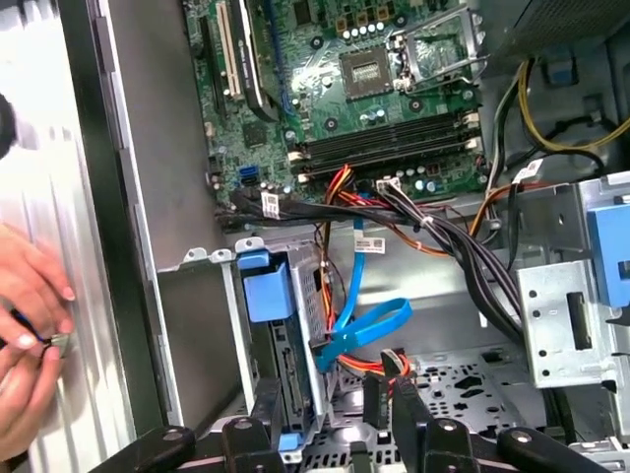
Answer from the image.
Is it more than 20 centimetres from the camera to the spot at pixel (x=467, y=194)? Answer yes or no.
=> yes
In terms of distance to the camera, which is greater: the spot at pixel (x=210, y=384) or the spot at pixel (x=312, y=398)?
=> the spot at pixel (x=210, y=384)
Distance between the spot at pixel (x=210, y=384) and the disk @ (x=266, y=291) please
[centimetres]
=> 12 centimetres
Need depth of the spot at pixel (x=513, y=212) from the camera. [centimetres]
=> 26 centimetres
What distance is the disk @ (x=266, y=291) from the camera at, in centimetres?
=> 22 centimetres
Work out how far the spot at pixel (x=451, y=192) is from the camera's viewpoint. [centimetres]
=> 33 centimetres
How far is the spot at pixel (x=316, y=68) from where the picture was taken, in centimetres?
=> 35 centimetres
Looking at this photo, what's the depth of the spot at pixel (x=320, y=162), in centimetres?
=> 35 centimetres
